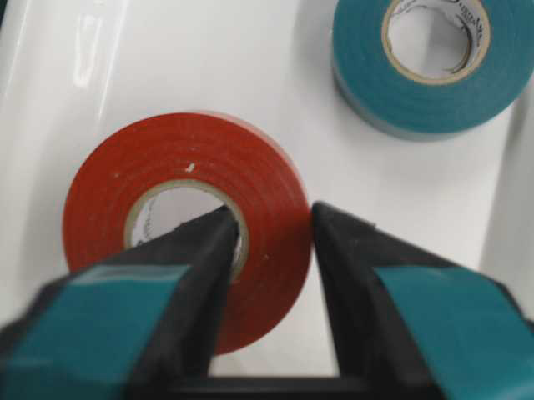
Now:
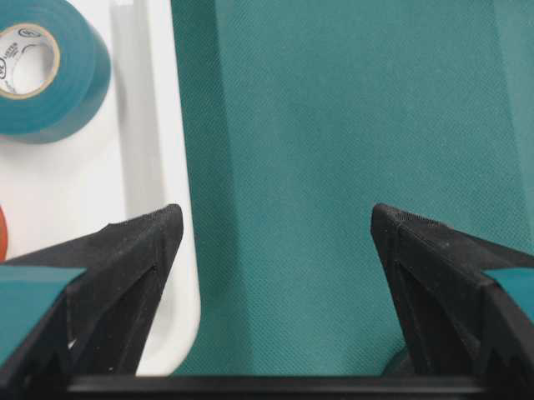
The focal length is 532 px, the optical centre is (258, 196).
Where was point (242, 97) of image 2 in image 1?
out of view
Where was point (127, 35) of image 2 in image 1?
out of view
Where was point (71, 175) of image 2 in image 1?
[424, 191]
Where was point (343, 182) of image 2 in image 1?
out of view
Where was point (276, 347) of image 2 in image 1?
out of view
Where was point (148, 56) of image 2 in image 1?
out of view
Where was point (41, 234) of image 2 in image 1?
hidden
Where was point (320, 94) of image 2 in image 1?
out of view
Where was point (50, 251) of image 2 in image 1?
on the gripper
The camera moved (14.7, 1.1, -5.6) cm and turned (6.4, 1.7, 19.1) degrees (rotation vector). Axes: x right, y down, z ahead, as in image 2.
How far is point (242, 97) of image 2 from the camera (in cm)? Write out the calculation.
In image 1: out of view, so can't triangulate
Estimated depth: about 25.4 cm
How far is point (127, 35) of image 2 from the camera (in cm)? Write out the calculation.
In image 1: out of view, so can't triangulate
Estimated depth: about 26.4 cm
